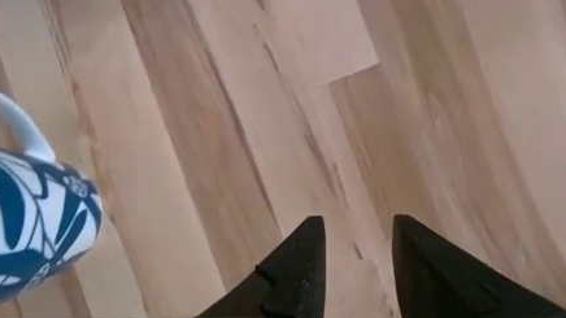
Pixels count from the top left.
(1) Which is closer to where the photo was taken from, pixel (309, 312) or pixel (348, 86)?
Solution: pixel (309, 312)
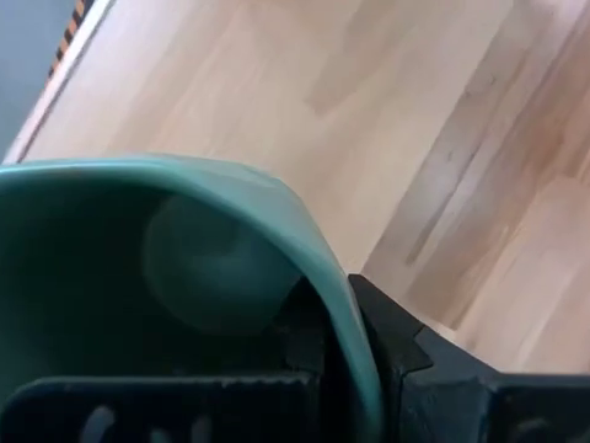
(2) Which is closer to where the photo was taken from, pixel (5, 318) or pixel (161, 99)?
Solution: pixel (5, 318)
